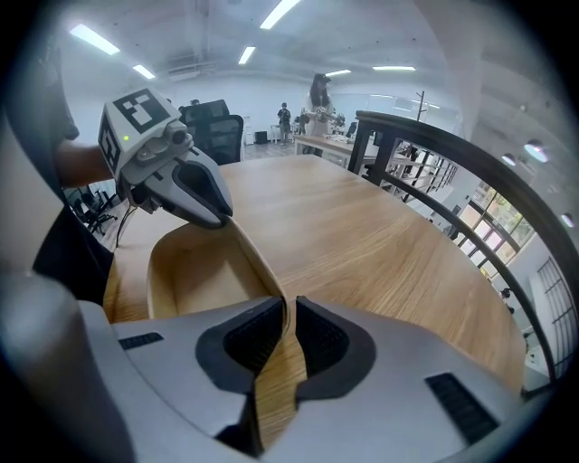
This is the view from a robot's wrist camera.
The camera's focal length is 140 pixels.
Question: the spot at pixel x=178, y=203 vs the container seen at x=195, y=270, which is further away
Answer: The container seen at x=195, y=270

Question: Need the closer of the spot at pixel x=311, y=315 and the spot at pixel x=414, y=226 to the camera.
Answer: The spot at pixel x=311, y=315

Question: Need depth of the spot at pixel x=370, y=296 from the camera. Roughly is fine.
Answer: 16 centimetres

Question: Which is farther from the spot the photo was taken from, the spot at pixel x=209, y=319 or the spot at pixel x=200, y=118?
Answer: The spot at pixel x=200, y=118

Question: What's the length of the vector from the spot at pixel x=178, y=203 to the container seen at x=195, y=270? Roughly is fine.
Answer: 9 centimetres

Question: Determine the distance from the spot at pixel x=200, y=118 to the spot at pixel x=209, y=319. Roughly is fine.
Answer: 118 centimetres

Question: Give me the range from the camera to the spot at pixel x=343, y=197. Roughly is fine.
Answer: 36 centimetres

